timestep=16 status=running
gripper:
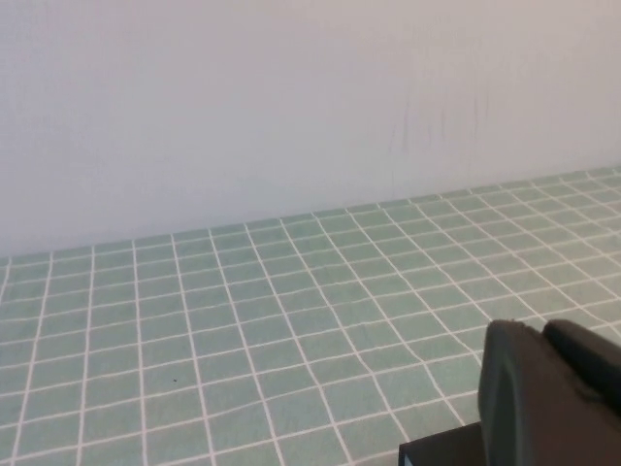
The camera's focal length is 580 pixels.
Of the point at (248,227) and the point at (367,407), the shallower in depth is the point at (367,407).
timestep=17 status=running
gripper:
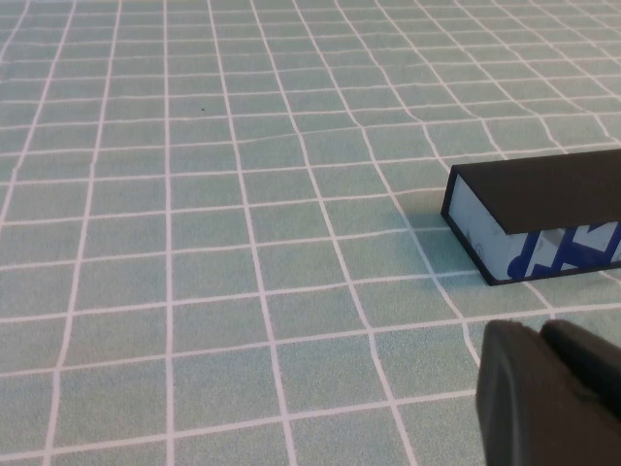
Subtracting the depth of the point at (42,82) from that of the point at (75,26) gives 4.0 inches.
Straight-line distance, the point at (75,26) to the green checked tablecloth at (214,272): 16.2 inches.
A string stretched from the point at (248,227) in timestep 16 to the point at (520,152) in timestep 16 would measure 16.6 inches.
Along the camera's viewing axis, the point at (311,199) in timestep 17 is 15.0 inches out.
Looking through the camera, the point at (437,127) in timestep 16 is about 32.0 inches away.
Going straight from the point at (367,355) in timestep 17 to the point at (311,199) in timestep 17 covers 5.2 inches.
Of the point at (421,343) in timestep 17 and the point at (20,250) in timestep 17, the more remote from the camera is the point at (20,250) in timestep 17.
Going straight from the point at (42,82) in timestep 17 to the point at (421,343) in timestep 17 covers 15.7 inches.
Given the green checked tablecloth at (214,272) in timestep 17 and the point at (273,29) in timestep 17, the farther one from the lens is the point at (273,29) in timestep 17.
